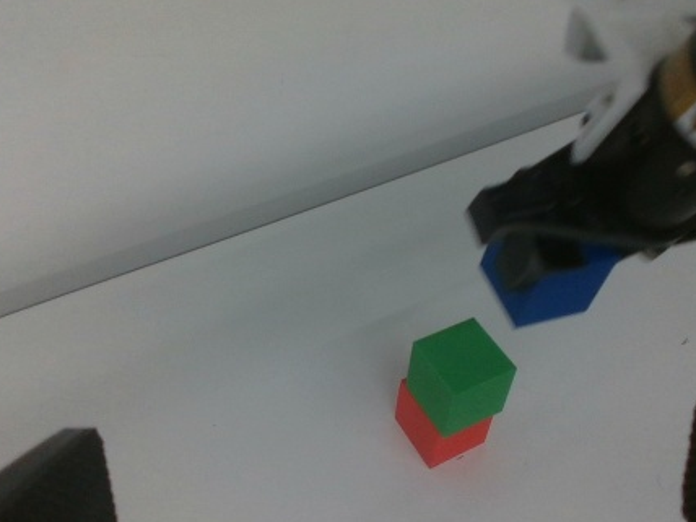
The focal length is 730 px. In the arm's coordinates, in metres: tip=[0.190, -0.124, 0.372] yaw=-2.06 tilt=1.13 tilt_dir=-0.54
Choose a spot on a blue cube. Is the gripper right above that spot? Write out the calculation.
Blue cube: pixel (547, 283)
Spot straight below the gripper: below the image
Error right in the image ≈ 0.100 m
Error up in the image ≈ 0.187 m
Image right, in the arm's axes = (cos(yaw), sin(yaw)) = (cos(-2.06), sin(-2.06)) = (-0.470, -0.883)
Image up, in the arm's axes = (-sin(yaw), cos(yaw)) = (0.883, -0.470)
Move = error right × image right + error up × image up = 0.100 × (-0.470, -0.883) + 0.187 × (0.883, -0.470) = (0.118, -0.176) m
New position = tip + move = (0.190, -0.124) + (0.118, -0.176) = (0.308, -0.300) m
Distance to move = √(0.118² + (-0.176)²) = 0.212 m
Lined up (within 0.02 m)? 0.212 ≥ 0.02, so no
